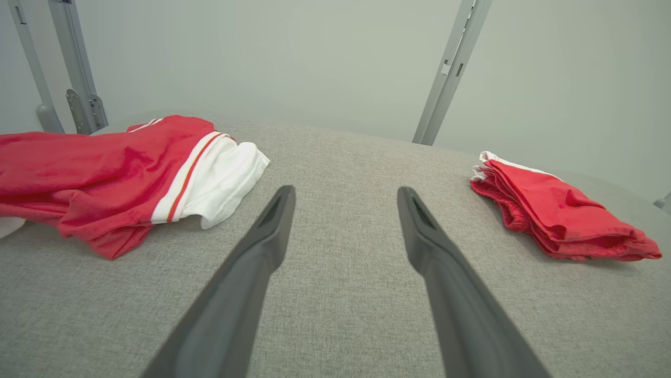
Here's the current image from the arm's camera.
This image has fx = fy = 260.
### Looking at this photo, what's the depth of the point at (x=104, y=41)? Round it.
That's 67 centimeters.

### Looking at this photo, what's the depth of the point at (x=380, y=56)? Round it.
That's 69 centimeters.

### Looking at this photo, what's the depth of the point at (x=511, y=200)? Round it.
That's 30 centimeters.

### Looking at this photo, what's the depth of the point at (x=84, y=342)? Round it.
That's 15 centimeters.

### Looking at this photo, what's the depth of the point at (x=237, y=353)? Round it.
That's 6 centimeters.

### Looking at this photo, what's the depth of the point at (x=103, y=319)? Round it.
That's 16 centimeters.

